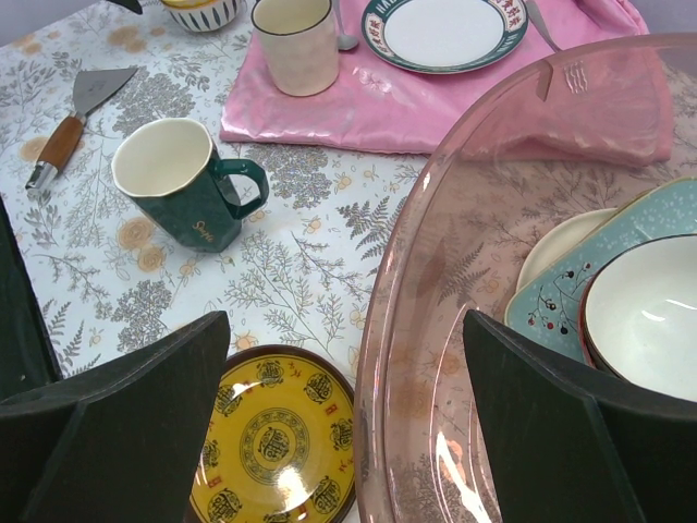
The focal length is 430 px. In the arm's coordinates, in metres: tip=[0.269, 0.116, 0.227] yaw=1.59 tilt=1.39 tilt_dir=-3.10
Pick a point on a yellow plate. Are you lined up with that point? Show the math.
Yellow plate: at (277, 457)
Spot straight below the gripper: (357, 366)
Gap right in the picture: about -0.073 m
Gap up in the picture: about -0.025 m
Picture right, in the arm's axes = (cos(yaw), sin(yaw)) = (cos(1.59), sin(1.59)) = (-0.019, 1.000)
Picture up, in the arm's axes = (-sin(yaw), cos(yaw)) = (-1.000, -0.019)
Move = gap right * picture right + gap up * picture up = -0.073 * (-0.019, 1.000) + (-0.025) * (-1.000, -0.019) = (0.026, -0.073) m
Target = tip + move = (0.269, 0.116) + (0.026, -0.073) = (0.295, 0.043) m
Distance to move = sqrt(0.026^2 + (-0.073)^2) = 0.077 m
Lined up (within 0.02 m)? 0.077 >= 0.02, so no
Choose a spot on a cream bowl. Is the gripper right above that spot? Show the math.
Cream bowl: at (639, 305)
Spot straight below the gripper: (357, 366)
Gap right in the picture: about 0.173 m
Gap up in the picture: about 0.054 m
Picture right, in the arm's axes = (cos(yaw), sin(yaw)) = (cos(1.59), sin(1.59)) = (-0.019, 1.000)
Picture up, in the arm's axes = (-sin(yaw), cos(yaw)) = (-1.000, -0.019)
Move = gap right * picture right + gap up * picture up = 0.173 * (-0.019, 1.000) + 0.054 * (-1.000, -0.019) = (-0.057, 0.172) m
Target = tip + move = (0.269, 0.116) + (-0.057, 0.172) = (0.212, 0.288) m
Distance to move = sqrt((-0.057)^2 + 0.172^2) = 0.181 m
Lined up (within 0.02 m)? 0.181 >= 0.02, so no
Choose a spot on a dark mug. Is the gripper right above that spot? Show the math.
Dark mug: at (168, 168)
Spot straight below the gripper: (357, 366)
Gap right in the picture: about -0.158 m
Gap up in the picture: about 0.181 m
Picture right, in the arm's axes = (cos(yaw), sin(yaw)) = (cos(1.59), sin(1.59)) = (-0.019, 1.000)
Picture up, in the arm's axes = (-sin(yaw), cos(yaw)) = (-1.000, -0.019)
Move = gap right * picture right + gap up * picture up = -0.158 * (-0.019, 1.000) + 0.181 * (-1.000, -0.019) = (-0.178, -0.161) m
Target = tip + move = (0.269, 0.116) + (-0.178, -0.161) = (0.091, -0.045) m
Distance to move = sqrt((-0.178)^2 + (-0.161)^2) = 0.240 m
Lined up (within 0.02 m)? 0.240 >= 0.02, so no
